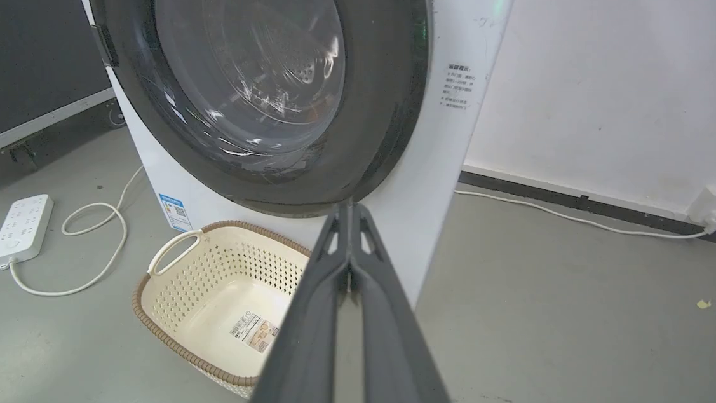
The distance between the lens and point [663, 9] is 624 mm.
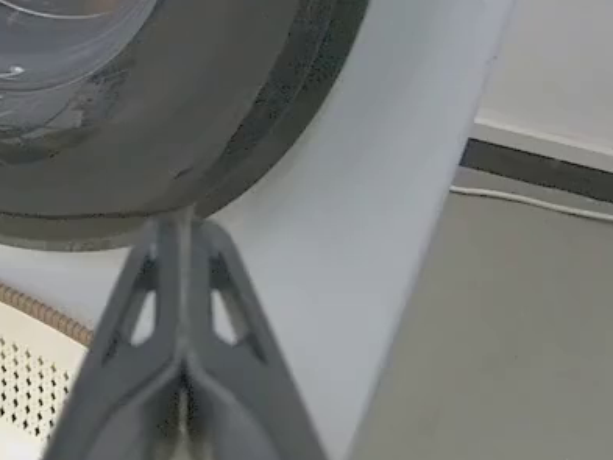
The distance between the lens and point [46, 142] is 424 mm.
